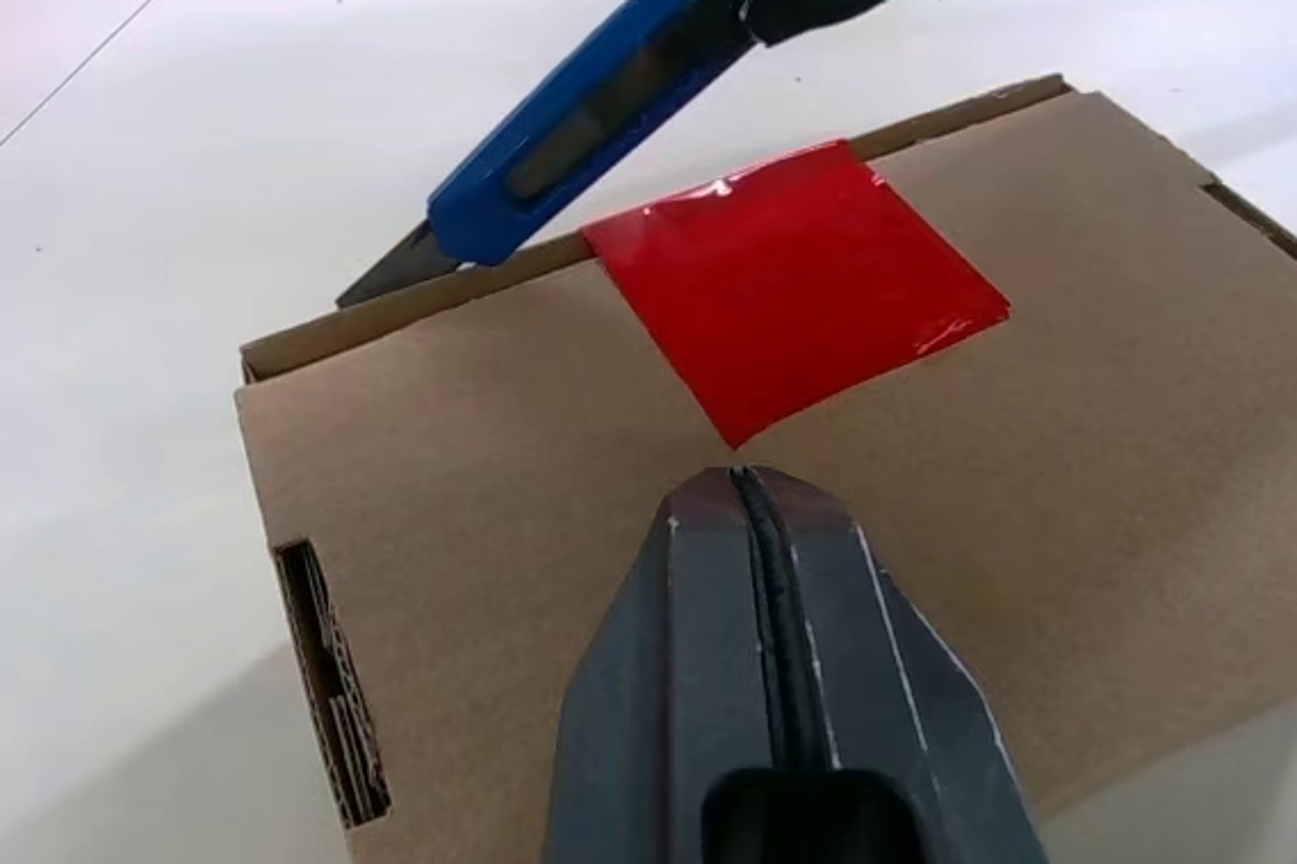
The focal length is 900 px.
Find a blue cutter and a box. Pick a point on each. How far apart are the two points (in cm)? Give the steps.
Blue cutter: pixel (678, 30), depth ~ 11.5 cm
Box: pixel (1127, 491), depth ~ 10.9 cm
Offset across the image ~ 8.0 cm
Depth offset = 11.5 - 10.9 = 0.6 cm
Straight-line distance = sqrt(offset across the image**2 + depth offset**2) = sqrt(8.0**2 + 0.6**2) = 8.0 cm
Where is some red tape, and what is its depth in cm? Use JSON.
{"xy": [789, 281], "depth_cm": 13.7}
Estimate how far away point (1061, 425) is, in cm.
11.6
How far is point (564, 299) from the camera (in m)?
0.134
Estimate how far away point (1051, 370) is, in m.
0.122
